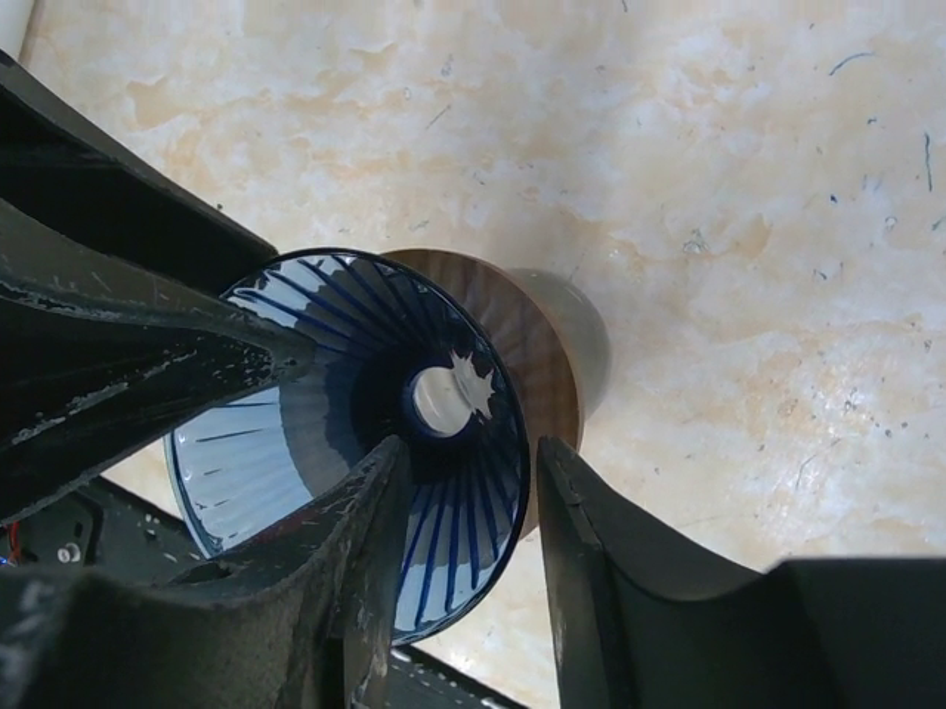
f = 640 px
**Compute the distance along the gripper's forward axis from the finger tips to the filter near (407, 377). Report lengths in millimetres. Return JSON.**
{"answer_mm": 50}

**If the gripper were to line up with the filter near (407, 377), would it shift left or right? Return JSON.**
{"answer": "left"}

